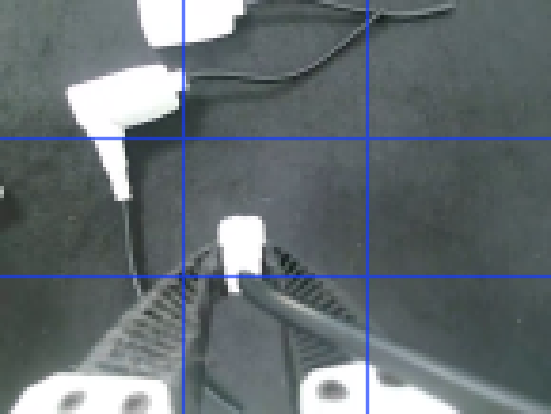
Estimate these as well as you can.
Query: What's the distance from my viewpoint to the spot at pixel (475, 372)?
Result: 210 mm
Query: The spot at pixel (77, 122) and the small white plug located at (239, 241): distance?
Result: 136 mm
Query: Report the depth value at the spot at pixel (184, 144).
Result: 213 mm
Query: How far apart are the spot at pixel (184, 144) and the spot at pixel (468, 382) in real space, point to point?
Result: 176 mm
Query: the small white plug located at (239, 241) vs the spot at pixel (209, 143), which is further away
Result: The spot at pixel (209, 143)
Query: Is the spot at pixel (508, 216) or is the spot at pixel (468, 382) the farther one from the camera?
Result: The spot at pixel (508, 216)
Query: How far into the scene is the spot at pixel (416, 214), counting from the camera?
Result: 220 mm
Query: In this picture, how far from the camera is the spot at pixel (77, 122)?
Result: 209 mm
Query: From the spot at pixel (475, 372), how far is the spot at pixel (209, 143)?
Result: 189 mm
